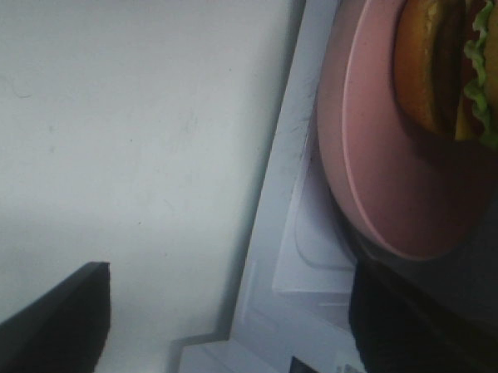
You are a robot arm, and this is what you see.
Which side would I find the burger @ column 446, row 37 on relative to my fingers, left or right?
Right.
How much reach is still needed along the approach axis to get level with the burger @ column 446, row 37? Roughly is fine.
0.18 m.
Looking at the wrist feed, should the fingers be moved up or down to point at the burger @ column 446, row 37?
Up.
